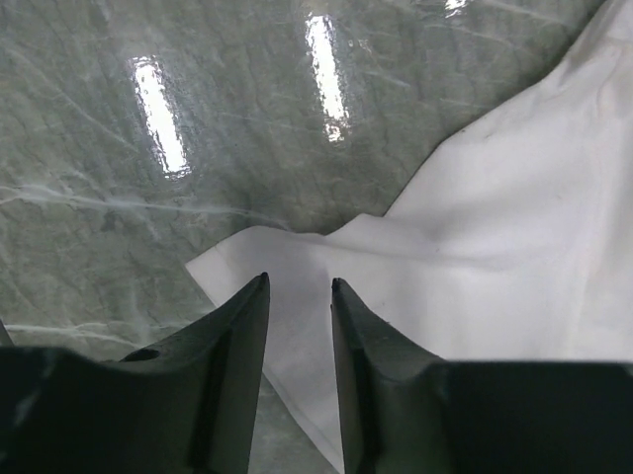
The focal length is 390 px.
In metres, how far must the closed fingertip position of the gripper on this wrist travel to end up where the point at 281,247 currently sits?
0.02

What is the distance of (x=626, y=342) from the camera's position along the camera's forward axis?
201 millimetres

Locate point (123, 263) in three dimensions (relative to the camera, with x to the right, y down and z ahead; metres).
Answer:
(-0.078, 0.010, 0.156)

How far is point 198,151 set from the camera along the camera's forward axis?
5.80 inches

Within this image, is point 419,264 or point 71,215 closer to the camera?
point 71,215

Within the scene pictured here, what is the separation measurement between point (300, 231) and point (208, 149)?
49mm

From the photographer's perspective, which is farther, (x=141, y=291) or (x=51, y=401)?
(x=141, y=291)

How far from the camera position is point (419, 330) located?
7.25 inches

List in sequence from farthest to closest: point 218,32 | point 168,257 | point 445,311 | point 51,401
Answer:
point 445,311
point 168,257
point 218,32
point 51,401

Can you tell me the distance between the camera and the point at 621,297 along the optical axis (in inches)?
7.54

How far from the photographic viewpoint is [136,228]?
0.15 metres

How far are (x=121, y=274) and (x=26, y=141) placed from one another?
0.193ft

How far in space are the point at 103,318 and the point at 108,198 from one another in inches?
2.04

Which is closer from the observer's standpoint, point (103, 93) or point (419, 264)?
point (103, 93)

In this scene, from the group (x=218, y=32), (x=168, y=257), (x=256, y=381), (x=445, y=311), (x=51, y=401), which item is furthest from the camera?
(x=445, y=311)

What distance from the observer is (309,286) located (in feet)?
0.56

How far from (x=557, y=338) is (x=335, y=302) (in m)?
0.14

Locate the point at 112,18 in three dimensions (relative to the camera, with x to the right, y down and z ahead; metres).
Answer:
(-0.069, -0.076, 0.131)

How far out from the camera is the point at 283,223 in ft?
0.53

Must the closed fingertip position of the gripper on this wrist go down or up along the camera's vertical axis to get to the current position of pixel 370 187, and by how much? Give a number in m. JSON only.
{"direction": "up", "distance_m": 0.039}

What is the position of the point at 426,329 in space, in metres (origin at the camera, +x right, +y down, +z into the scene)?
(0.053, 0.043, 0.184)

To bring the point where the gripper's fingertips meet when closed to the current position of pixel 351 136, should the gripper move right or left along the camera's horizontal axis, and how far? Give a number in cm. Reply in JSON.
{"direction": "right", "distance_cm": 2.0}

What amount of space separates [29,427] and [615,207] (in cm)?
22.0

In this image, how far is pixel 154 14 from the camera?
13.2 cm

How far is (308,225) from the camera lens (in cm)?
16.2

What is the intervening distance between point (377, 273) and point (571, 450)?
144 mm

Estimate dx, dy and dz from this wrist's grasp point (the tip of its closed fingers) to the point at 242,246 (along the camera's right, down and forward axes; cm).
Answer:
(-2.4, -1.5, 1.1)
